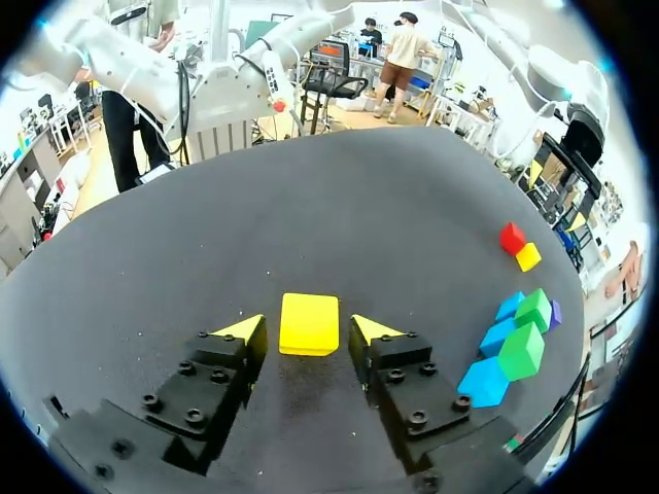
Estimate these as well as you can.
Checking point (349, 205) against point (247, 113), the farther from the camera turns out to be point (247, 113).
From where the picture was taken, point (235, 294) is about 14cm away.
From the viewpoint, point (373, 109) is farther than point (266, 71) by approximately 232cm.
distance from point (235, 294) to point (266, 71) is roughly 51cm
